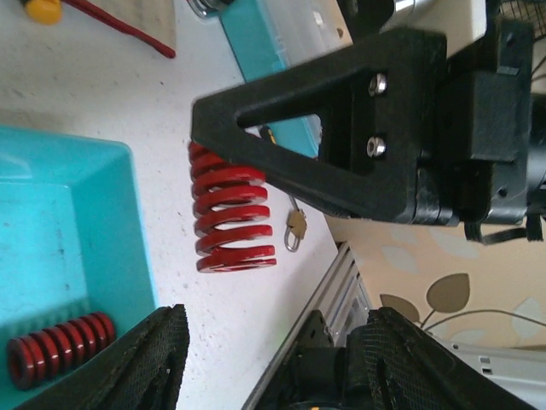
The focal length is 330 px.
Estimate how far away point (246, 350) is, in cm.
37.1
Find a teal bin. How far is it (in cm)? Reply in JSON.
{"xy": [74, 255], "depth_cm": 24.3}
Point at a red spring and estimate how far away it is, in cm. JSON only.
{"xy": [228, 192], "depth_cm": 11.2}
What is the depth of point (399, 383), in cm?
7.8
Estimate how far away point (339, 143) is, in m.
0.129
